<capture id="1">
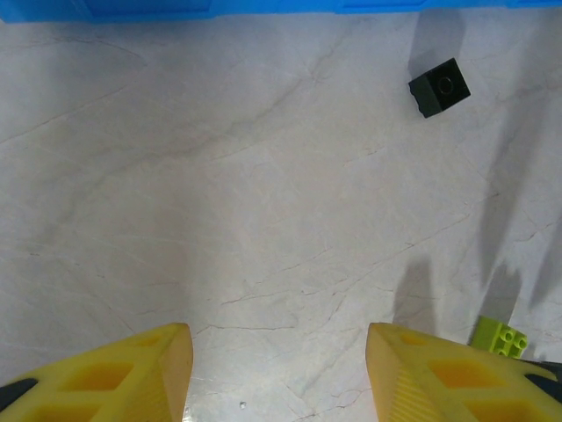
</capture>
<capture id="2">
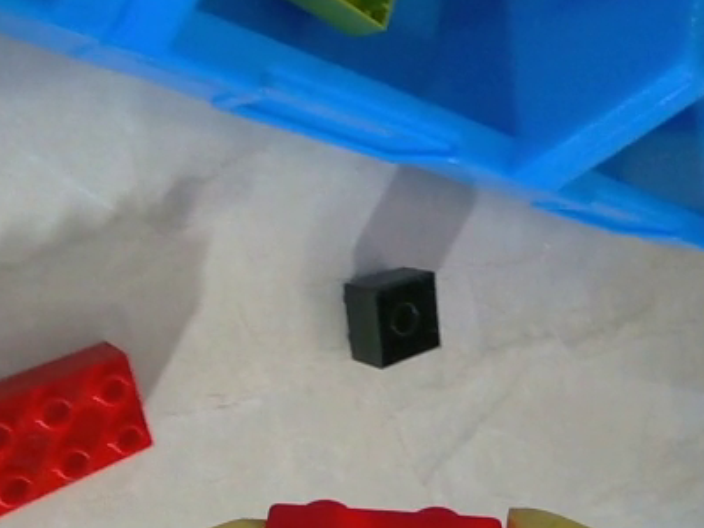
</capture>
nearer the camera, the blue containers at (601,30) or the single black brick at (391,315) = blue containers
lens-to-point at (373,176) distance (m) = 0.28
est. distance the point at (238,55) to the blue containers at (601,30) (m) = 0.12
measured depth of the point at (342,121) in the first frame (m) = 0.26
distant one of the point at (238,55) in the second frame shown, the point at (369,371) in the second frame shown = point at (369,371) in the second frame shown
